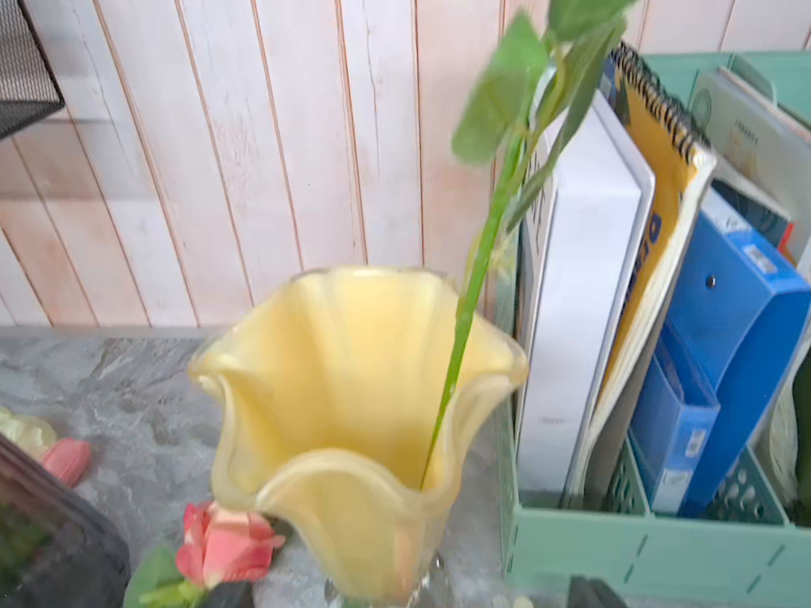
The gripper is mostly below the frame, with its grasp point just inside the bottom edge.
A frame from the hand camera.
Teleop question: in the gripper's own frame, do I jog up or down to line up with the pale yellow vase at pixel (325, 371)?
Down.

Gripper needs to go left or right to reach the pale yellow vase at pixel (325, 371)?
Left.

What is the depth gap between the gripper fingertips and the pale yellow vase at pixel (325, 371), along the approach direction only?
17.3 cm.

